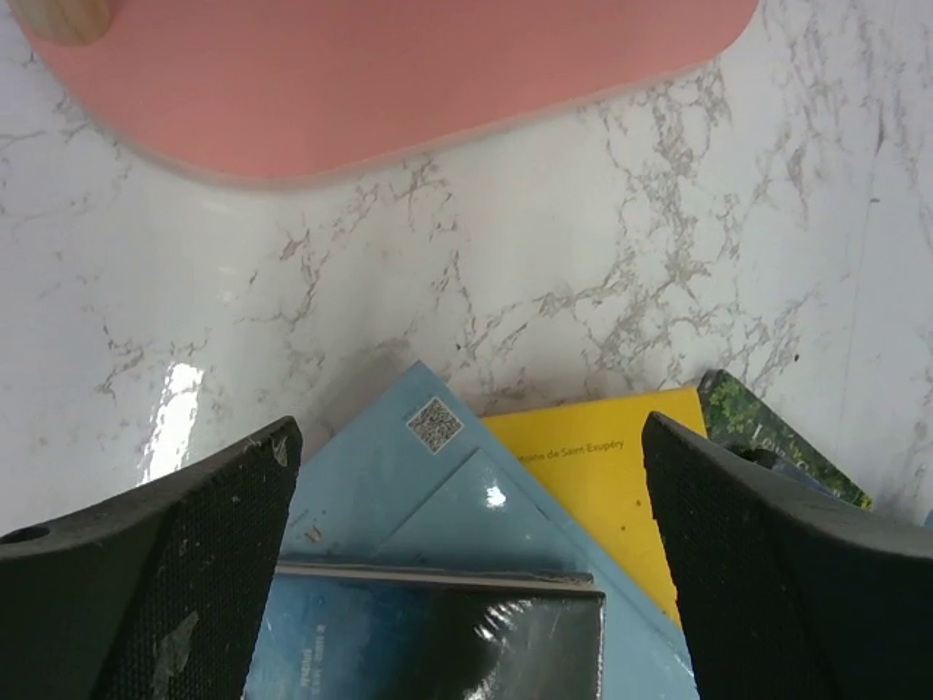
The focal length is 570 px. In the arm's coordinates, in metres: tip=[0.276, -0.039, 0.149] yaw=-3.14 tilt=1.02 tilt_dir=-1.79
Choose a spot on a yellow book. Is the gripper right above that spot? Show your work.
Yellow book: at (580, 448)
Where the gripper would land: (386, 419)
Error right in the picture ~ 0.092 m
Error up in the picture ~ -0.015 m
Picture right, in the arm's axes = (cos(yaw), sin(yaw)) = (cos(-3.14), sin(-3.14)) = (-1.000, -0.002)
Picture up, in the arm's axes = (-sin(yaw), cos(yaw)) = (0.002, -1.000)
Move = error right * picture right + error up * picture up = 0.092 * (-1.000, -0.002) + (-0.015) * (0.002, -1.000) = (-0.092, 0.015) m
Goal = tip + move = (0.276, -0.039) + (-0.092, 0.015) = (0.184, -0.024) m
Length of the move = sqrt((-0.092)**2 + 0.015**2) = 0.093 m
Lined up (within 0.02 m)? 0.093 >= 0.02, so no
